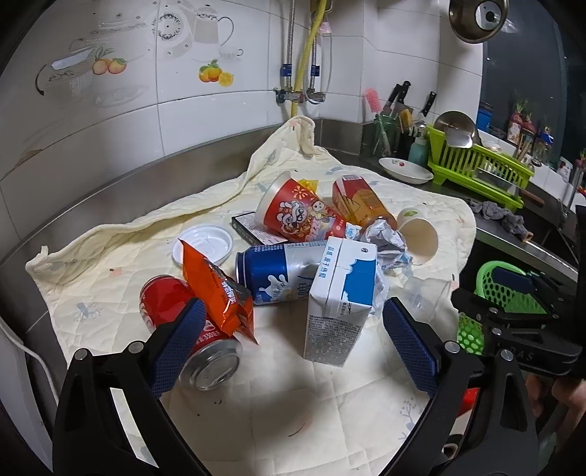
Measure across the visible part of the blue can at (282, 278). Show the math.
Actual size ≈ 5.8 cm
Endpoints: (279, 243), (285, 300)
Size in the image = √((285 - 279)² + (300 - 243)²) = 57 px
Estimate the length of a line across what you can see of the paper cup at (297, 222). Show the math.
Actual size ≈ 6.9 cm
Endpoints: (285, 237), (318, 198)
Size in the image = √((318 - 285)² + (237 - 198)²) = 51 px
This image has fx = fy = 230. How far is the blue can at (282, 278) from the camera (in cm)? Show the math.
Depth = focal length · actual size / size in the image = 230 · 5.8 / 57 = 23.4 cm
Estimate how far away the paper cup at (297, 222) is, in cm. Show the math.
Depth = focal length · actual size / size in the image = 230 · 6.9 / 51 = 31.1 cm
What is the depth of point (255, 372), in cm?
18.3
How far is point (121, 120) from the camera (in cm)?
25.4
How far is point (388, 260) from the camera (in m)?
0.259
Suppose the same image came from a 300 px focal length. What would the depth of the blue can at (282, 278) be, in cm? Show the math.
Depth = focal length · actual size / size in the image = 300 · 5.8 / 57 = 30.5 cm
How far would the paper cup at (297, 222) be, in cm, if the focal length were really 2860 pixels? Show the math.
Depth = focal length · actual size / size in the image = 2860 · 6.9 / 51 = 386.9 cm
